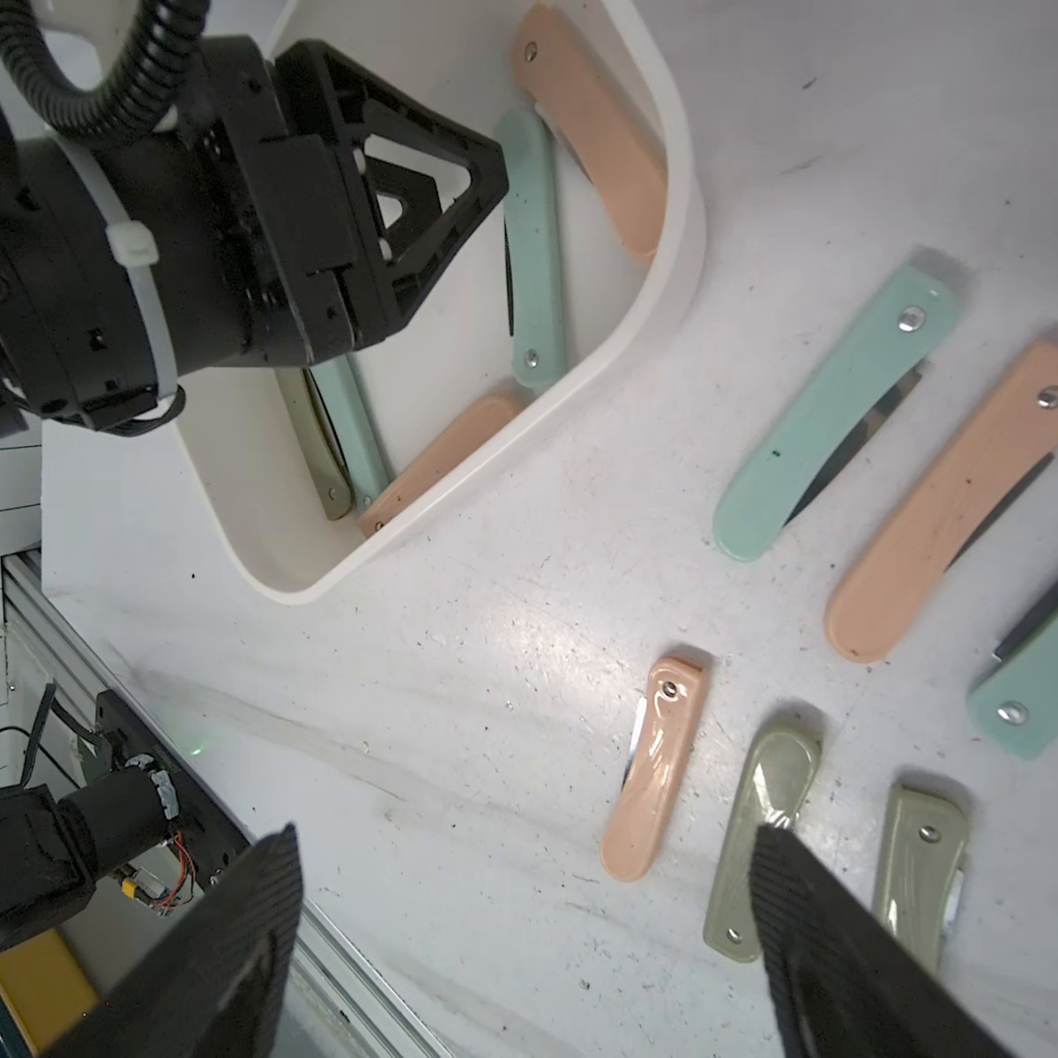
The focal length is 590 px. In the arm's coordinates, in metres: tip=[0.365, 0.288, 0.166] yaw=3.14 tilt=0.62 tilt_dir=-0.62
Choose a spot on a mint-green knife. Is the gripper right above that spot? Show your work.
Mint-green knife: pixel (534, 247)
Spot straight below the gripper: (724, 630)
Offset right in the image ≈ -0.075 m
Offset up in the image ≈ 0.137 m
Image right, in the arm's axes = (cos(yaw), sin(yaw)) = (cos(3.14), sin(3.14)) = (-1.000, 0.002)
Image up, in the arm's axes = (-sin(yaw), cos(yaw)) = (-0.002, -1.000)
Move = offset right × image right + offset up × image up = -0.075 × (-1.000, 0.002) + 0.137 × (-0.002, -1.000) = (0.075, -0.137) m
New position = tip + move = (0.365, 0.288) + (0.075, -0.137) = (0.440, 0.151) m
Length of the move = √(0.075² + (-0.137)²) = 0.156 m
Lined up (within 0.02 m)? 0.156 ≥ 0.02, so no
